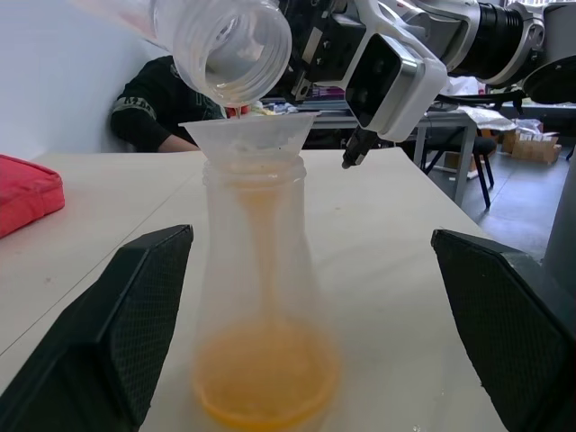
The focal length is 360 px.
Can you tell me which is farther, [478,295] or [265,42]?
[265,42]

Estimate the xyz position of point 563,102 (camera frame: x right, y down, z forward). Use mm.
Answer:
(228, -95, 288)

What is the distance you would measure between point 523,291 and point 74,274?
353mm

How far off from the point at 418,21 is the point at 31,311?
358 millimetres

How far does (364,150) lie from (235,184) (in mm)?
105

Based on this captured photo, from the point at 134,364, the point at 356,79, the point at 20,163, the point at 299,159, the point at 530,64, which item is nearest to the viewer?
the point at 134,364

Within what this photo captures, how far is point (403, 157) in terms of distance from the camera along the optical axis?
68.8 centimetres

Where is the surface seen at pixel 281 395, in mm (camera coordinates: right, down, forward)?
(-4, 97, 192)

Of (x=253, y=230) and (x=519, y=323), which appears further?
(x=253, y=230)

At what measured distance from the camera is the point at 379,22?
17.9cm

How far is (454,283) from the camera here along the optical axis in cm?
9.1

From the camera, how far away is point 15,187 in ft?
1.39

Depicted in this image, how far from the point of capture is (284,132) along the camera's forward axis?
134 millimetres

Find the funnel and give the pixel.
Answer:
(249, 135)

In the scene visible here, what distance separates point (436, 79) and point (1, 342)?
31.3cm

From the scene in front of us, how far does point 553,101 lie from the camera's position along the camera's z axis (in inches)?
11.27

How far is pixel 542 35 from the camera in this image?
26.0cm

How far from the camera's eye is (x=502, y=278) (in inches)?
2.77
